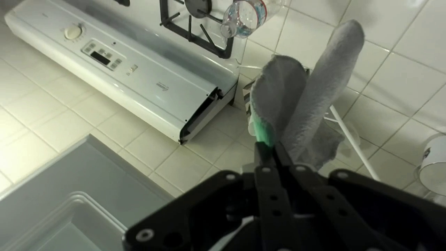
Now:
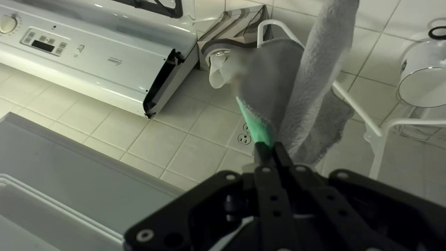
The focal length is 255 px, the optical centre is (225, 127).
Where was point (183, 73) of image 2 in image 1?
[218, 107]
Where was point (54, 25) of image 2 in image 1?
[114, 42]
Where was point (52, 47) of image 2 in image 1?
[108, 61]
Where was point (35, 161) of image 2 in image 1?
[109, 185]
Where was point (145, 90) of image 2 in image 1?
[185, 119]
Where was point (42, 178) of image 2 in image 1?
[114, 202]
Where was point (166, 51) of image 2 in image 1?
[210, 88]
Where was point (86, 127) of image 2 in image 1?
[121, 139]
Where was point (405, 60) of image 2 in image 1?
[428, 148]
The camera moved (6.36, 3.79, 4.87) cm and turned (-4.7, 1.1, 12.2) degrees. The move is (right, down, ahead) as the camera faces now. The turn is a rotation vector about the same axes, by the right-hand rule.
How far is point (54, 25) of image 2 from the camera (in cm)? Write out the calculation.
Match in image 1: (114, 42)
Lens distortion: small
With the camera's turn undone = (114, 42) rotated by (4.7, -1.1, -12.2) degrees = (87, 45)
Shift in x = 87 − 54 = 33 px
Pixels from centre = 87 − 225 = -138 px
Depth = (focal length × move right − pixels from centre × move ahead) / shift = (255 × 6.36 − (-138) × 4.87) / 33 = (1621.8 − (-672.06)) / 33 = 2293.86 / 33 = 69.5 cm
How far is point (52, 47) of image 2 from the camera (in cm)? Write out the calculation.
Match in image 1: (108, 61)
Lens distortion: small
With the camera's turn undone = (108, 61) rotated by (4.7, -1.1, -12.2) degrees = (86, 65)
Shift in x = 86 − 52 = 34 px
Pixels from centre = 86 − 225 = -139 px
Depth = (focal length × move right − pixels from centre × move ahead) / shift = (255 × 6.36 − (-139) × 4.87) / 34 = (1621.8 − (-676.93)) / 34 = 2298.73 / 34 = 67.6 cm
